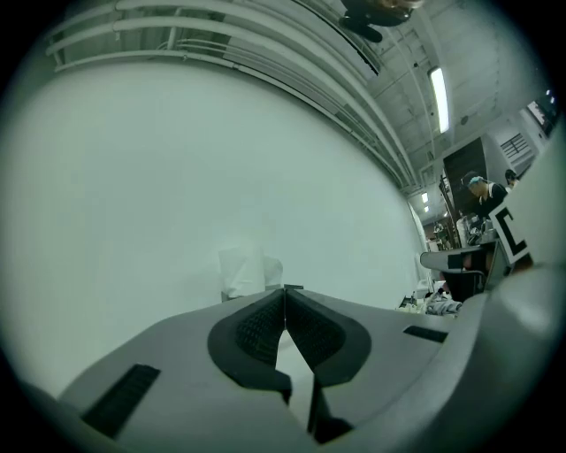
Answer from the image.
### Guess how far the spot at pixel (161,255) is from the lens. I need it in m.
0.24 meters from the camera.

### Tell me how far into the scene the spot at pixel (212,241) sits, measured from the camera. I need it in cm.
Depth: 31 centimeters.

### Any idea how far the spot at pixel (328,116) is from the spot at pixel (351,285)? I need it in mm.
That's roughly 1522 millimeters.

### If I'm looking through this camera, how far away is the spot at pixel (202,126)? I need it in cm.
37 centimeters from the camera.

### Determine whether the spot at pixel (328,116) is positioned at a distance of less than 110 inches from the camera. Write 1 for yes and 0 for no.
1

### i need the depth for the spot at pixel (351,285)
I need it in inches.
Roughly 21 inches.

